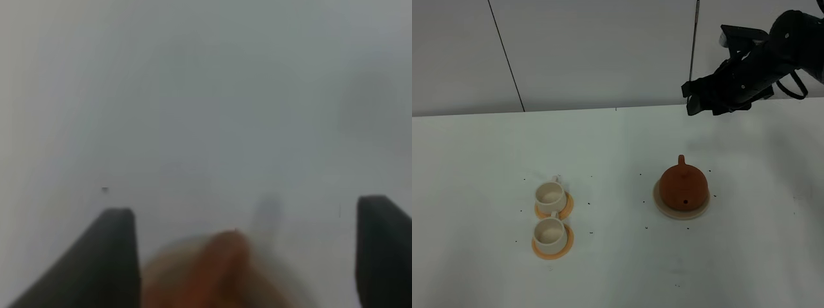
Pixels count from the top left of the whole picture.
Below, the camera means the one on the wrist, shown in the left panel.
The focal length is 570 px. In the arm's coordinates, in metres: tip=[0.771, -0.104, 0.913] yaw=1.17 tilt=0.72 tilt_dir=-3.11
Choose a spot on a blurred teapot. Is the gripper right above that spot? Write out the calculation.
Blurred teapot: at (220, 275)
Where the gripper would land: (332, 224)
Gap right in the image ≈ -0.054 m
Gap up in the image ≈ -0.023 m
Image right, in the arm's axes = (cos(yaw), sin(yaw)) = (cos(1.17), sin(1.17)) = (0.390, 0.921)
Image up, in the arm's axes = (-sin(yaw), cos(yaw)) = (-0.921, 0.390)
Move = gap right × image right + gap up × image up = -0.054 × (0.390, 0.921) + (-0.023) × (-0.921, 0.390) = (0.000, -0.059) m
New position = tip + move = (0.771, -0.104) + (0.000, -0.059) = (0.771, -0.163) m
Length of the move = √(0.000² + (-0.059)²) = 0.059 m
Lined up (within 0.02 m)? 0.059 ≥ 0.02, so no
